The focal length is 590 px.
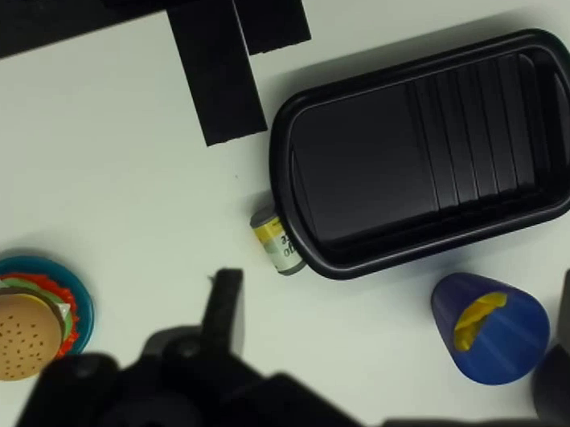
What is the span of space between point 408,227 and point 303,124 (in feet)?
0.414

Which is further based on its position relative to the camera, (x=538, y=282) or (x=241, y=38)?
(x=538, y=282)

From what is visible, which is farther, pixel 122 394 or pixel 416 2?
pixel 416 2

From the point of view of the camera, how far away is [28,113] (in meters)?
0.455

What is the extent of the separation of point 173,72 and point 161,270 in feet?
0.532

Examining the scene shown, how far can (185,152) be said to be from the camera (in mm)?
474

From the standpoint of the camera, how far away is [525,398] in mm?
564

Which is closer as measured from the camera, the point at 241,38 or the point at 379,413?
the point at 241,38

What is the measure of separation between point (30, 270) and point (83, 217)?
5.8 cm

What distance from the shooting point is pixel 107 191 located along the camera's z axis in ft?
1.554

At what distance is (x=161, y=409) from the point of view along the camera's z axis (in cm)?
11.3

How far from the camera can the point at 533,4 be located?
0.476 meters

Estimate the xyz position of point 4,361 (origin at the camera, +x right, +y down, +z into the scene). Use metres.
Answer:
(-0.203, 0.107, 0.426)

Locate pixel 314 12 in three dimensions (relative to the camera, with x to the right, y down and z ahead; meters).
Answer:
(0.023, -0.157, 0.460)

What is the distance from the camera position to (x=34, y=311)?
430 millimetres

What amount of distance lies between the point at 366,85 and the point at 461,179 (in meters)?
0.119

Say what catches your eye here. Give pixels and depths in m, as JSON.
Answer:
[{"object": "black rectangular tray", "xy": [364, 164], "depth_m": 0.481}]

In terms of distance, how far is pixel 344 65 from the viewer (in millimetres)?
471
